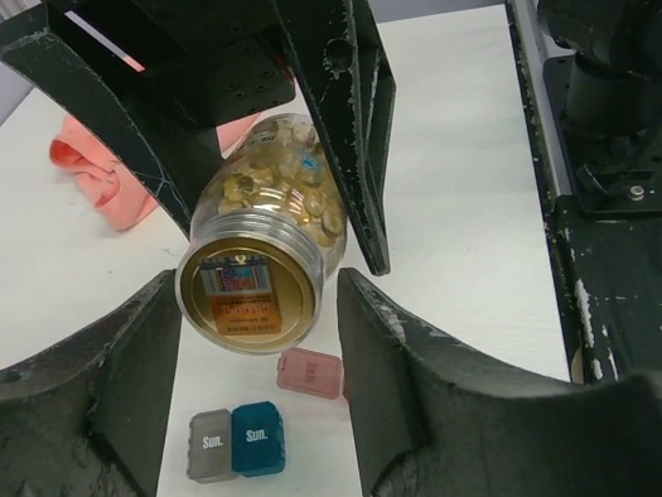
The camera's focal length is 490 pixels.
**Relative to the gripper, how far over to the left or right is the grey box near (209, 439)?**
0.032 metres left

**Before grasping the pink cloth near (114, 191), does the gripper need to go left?**
yes

**hand lined up w/ the jar to within 0.01 metres?**
no

**What is the forward (approach-axis) distance from the jaw tips to the pink cloth near (114, 191)?**
0.247 metres

